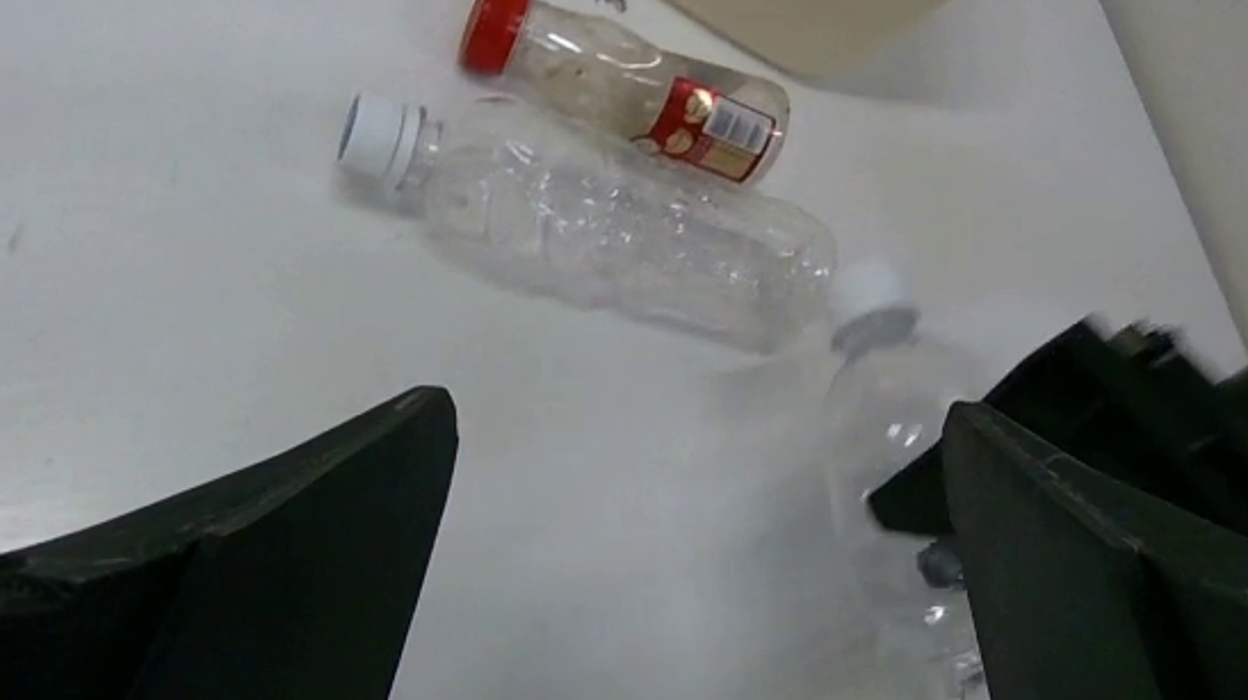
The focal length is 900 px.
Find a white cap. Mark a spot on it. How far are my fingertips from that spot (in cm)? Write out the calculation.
Where the fingertips would meet: pixel (693, 414), depth ≈ 14.9 cm
White cap: pixel (377, 144), depth ≈ 31.3 cm
Ahead = object depth − fingertip depth = 31.3 − 14.9 = 16.4 cm
Right of the fingertips ≈ -11.7 cm
Down from the fingertips ≈ -7.6 cm
Straight-line distance = √(ahead² + right² + down²) = √(16.4² + (-11.7)² + (-7.6)²) = 21.5 cm
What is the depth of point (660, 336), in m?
0.405
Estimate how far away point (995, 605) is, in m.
0.119
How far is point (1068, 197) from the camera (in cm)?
65.8
